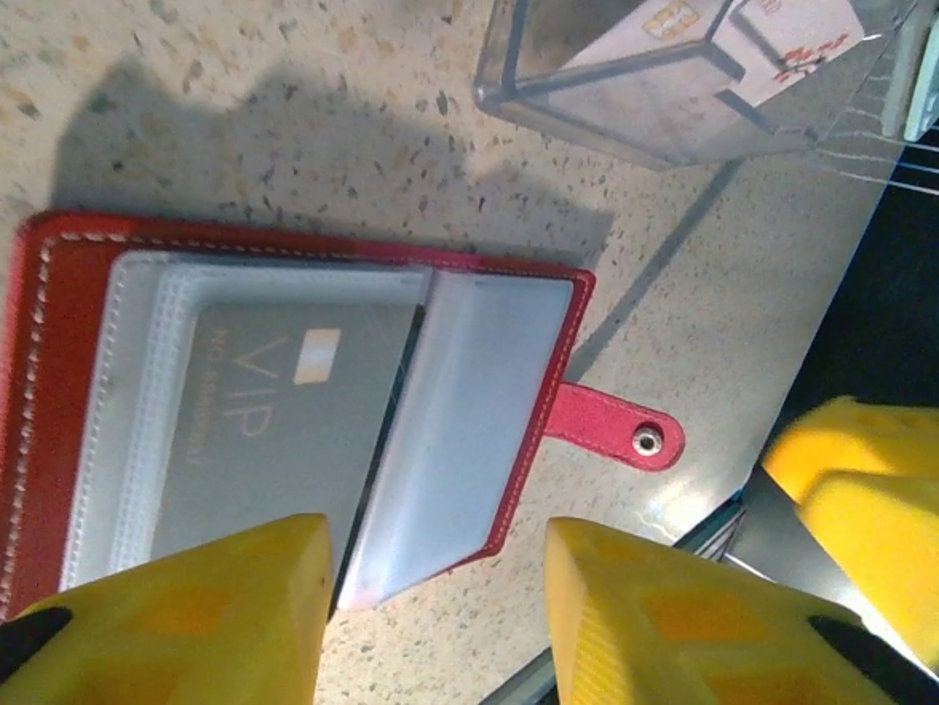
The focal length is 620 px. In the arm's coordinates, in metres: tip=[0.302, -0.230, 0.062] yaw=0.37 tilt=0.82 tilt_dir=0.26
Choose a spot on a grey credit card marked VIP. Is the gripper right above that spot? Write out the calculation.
Grey credit card marked VIP: at (277, 418)
Going straight down, the gripper lands at: (280, 424)
Error right in the picture ≈ 0.000 m
Error up in the picture ≈ 0.002 m
Picture right, in the arm's axes = (cos(yaw), sin(yaw)) = (cos(0.37), sin(0.37)) = (0.932, 0.362)
Picture up, in the arm's axes = (-sin(yaw), cos(yaw)) = (-0.362, 0.932)
Move = error right * picture right + error up * picture up = 0.000 * (0.932, 0.362) + 0.002 * (-0.362, 0.932) = (-0.001, 0.002) m
Target = tip + move = (0.302, -0.230) + (-0.001, 0.002) = (0.301, -0.228) m
Length of the move = sqrt((-0.001)^2 + 0.002^2) = 0.002 m
Lined up (within 0.02 m)? 0.002 < 0.02, so yes
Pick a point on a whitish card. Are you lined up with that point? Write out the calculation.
Whitish card: at (788, 10)
Going straight down, the gripper lands at: (280, 424)
Error right in the picture ≈ 0.123 m
Error up in the picture ≈ 0.064 m
Picture right, in the arm's axes = (cos(yaw), sin(yaw)) = (cos(0.37), sin(0.37)) = (0.932, 0.362)
Picture up, in the arm's axes = (-sin(yaw), cos(yaw)) = (-0.362, 0.932)
Move = error right * picture right + error up * picture up = 0.123 * (0.932, 0.362) + 0.064 * (-0.362, 0.932) = (0.091, 0.104) m
Target = tip + move = (0.302, -0.230) + (0.091, 0.104) = (0.393, -0.126) m
Length of the move = sqrt(0.091^2 + 0.104^2) = 0.138 m
Lined up (within 0.02 m)? 0.138 >= 0.02, so no
